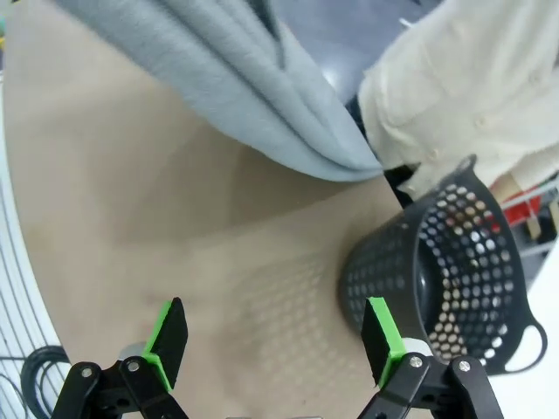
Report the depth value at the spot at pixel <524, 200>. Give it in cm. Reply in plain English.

Measured from the camera, the spot at pixel <524, 200> is 151.0 centimeters away.

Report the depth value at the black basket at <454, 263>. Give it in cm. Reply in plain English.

Measured from the camera, the black basket at <454, 263> is 46.6 centimeters away.

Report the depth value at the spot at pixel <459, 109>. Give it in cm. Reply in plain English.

Measured from the camera, the spot at pixel <459, 109> is 42.8 centimeters away.

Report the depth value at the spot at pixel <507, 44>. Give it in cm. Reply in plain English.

Measured from the camera, the spot at pixel <507, 44> is 31.4 centimeters away.

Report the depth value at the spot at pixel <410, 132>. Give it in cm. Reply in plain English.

Measured from the camera, the spot at pixel <410, 132> is 52.2 centimeters away.

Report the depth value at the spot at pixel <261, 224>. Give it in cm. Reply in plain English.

Measured from the camera, the spot at pixel <261, 224> is 46.0 centimeters away.

